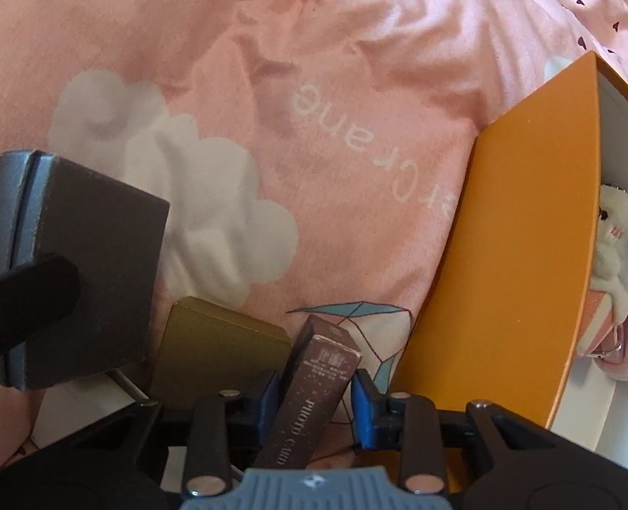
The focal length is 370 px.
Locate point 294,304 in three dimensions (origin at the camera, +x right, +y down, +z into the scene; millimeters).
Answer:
(-9, 24, 176)

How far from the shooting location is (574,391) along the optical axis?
215mm

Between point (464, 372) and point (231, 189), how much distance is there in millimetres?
136

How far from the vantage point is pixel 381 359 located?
7.30 inches

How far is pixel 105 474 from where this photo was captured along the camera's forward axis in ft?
0.163

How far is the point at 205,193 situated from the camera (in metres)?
0.179

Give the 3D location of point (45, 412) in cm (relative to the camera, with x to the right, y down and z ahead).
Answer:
(-12.1, 6.7, 12.4)

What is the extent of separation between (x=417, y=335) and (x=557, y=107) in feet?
0.464

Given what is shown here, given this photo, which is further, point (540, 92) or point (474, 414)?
point (540, 92)

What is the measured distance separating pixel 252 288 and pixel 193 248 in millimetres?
36

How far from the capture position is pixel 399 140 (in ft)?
0.646

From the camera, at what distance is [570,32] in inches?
8.38

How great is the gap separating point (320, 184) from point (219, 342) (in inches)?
3.50

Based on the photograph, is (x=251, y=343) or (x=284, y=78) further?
(x=284, y=78)

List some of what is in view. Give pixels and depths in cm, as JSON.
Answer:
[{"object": "olive-gold box", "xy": [218, 357], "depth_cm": 15.5}, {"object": "white card", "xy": [84, 412], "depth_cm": 12.5}, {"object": "orange box", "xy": [506, 274], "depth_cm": 13.7}]

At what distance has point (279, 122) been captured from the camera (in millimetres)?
184

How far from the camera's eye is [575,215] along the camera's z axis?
0.350ft
